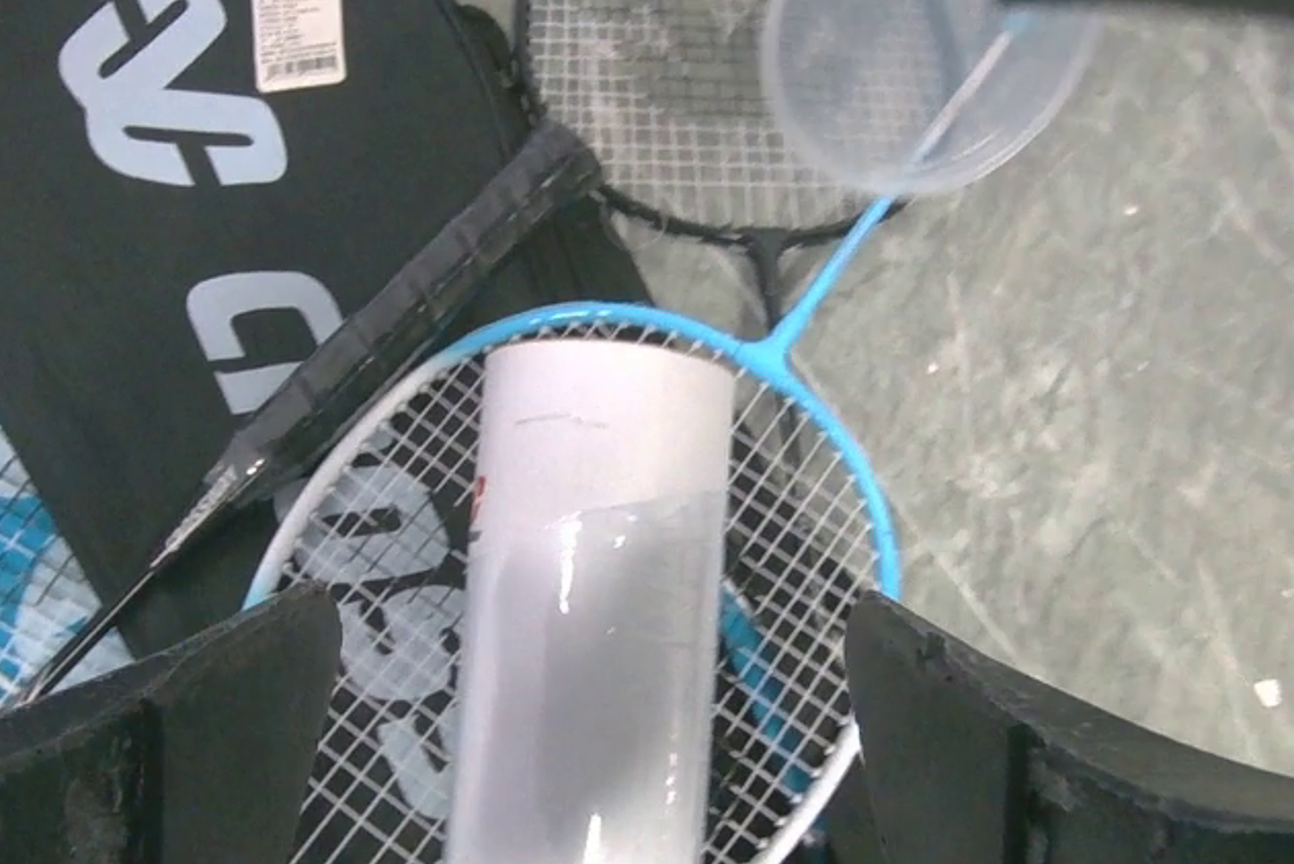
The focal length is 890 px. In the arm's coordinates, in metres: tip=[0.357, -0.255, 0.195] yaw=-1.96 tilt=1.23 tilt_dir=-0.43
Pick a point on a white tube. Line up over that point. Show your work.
White tube: at (575, 828)
Spot straight below the gripper: (571, 650)
Offset right in the image: about 0.003 m
Offset up in the image: about -0.037 m
Image right, in the arm's axes = (cos(yaw), sin(yaw)) = (cos(-1.96), sin(-1.96)) = (-0.379, -0.925)
Image up, in the arm's axes = (-sin(yaw), cos(yaw)) = (0.925, -0.379)
Move = offset right * image right + offset up * image up = 0.003 * (-0.379, -0.925) + (-0.037) * (0.925, -0.379) = (-0.035, 0.011) m
New position = tip + move = (0.357, -0.255) + (-0.035, 0.011) = (0.322, -0.244) m
Length of the move = sqrt((-0.035)^2 + 0.011^2) = 0.037 m
Lined up before moving (within 0.02 m)? 0.037 >= 0.02, so no
